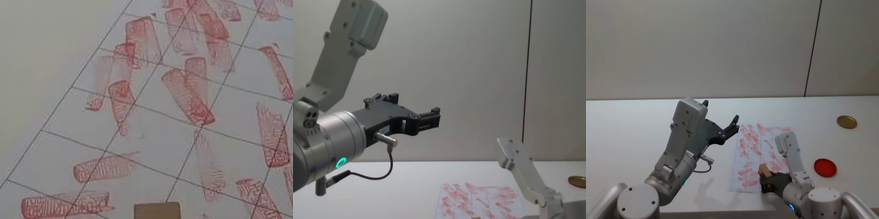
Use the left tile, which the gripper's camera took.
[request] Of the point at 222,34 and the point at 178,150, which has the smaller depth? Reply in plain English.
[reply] Of the point at 222,34 and the point at 178,150, nearest the camera position is the point at 178,150.
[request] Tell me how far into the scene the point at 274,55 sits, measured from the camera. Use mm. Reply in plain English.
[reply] The estimated depth of the point at 274,55 from the camera is 257mm.
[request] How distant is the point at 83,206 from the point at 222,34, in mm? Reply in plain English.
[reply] Going straight from the point at 222,34 to the point at 83,206 covers 133mm.
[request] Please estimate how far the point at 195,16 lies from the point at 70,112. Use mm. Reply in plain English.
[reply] Straight-line distance, the point at 195,16 to the point at 70,112: 100mm.
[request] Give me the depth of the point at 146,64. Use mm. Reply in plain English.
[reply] The scene depth at the point at 146,64 is 258mm.
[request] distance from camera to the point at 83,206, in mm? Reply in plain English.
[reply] The camera is separated from the point at 83,206 by 206mm.
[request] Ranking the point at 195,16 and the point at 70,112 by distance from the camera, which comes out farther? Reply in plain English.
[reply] Of the point at 195,16 and the point at 70,112, the one sitting further away is the point at 195,16.
